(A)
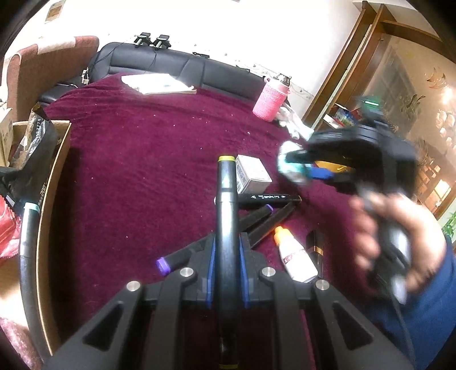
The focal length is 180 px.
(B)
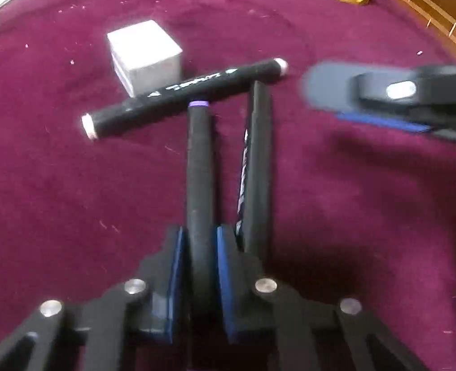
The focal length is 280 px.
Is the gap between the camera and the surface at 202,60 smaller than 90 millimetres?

no

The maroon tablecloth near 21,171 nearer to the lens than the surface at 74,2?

yes

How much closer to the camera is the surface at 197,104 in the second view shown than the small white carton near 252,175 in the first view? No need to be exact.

46 millimetres

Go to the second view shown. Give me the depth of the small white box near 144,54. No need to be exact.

approx. 144 millimetres

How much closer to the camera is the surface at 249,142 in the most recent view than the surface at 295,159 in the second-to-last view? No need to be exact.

48 millimetres

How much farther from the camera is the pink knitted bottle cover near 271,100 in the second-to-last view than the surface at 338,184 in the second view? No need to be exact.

338 millimetres

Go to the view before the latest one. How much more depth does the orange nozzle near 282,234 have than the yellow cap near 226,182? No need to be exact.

approx. 54 millimetres

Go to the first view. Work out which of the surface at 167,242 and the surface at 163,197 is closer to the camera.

the surface at 167,242

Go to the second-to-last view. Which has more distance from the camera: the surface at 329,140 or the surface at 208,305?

the surface at 329,140

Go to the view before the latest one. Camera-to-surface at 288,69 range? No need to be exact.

approx. 1387 millimetres

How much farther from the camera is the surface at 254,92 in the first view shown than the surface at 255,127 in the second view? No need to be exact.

1207 millimetres

